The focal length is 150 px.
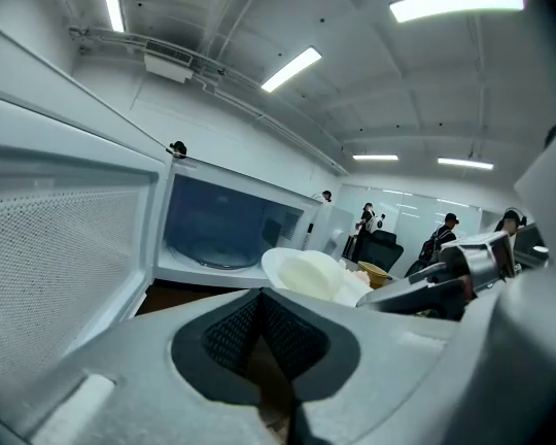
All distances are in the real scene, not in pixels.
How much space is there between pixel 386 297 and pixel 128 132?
284 mm

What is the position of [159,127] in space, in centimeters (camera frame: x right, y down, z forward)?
(-234.0, -188.9, 225.8)

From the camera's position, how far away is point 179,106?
2.34 m

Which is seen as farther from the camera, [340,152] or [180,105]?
[340,152]

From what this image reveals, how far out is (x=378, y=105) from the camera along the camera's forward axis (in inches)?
105.70

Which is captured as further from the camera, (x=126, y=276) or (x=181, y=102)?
(x=181, y=102)

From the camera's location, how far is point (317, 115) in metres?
3.65

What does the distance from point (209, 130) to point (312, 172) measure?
10.099 feet

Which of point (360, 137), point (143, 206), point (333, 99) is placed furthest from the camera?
point (360, 137)

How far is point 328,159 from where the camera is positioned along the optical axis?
4.35 m

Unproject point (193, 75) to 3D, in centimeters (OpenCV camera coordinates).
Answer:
(-158.5, -283.4, 200.4)

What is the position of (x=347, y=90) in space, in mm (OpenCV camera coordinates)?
(1549, -2779, 2557)

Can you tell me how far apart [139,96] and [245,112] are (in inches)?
93.05

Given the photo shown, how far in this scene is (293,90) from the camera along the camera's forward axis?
2.93 m

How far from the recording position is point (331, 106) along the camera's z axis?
121.78 inches

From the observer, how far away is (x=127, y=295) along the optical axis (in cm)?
14.2

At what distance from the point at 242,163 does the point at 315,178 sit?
236.0cm

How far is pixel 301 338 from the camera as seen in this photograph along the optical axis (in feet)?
0.23

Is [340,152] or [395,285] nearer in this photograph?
[395,285]

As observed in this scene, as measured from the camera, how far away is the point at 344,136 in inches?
164.09

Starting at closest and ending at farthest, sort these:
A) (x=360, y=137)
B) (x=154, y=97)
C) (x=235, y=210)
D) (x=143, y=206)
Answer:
(x=143, y=206) < (x=235, y=210) < (x=154, y=97) < (x=360, y=137)

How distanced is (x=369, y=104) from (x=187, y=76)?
3.90 m

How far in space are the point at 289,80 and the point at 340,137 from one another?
2335 mm
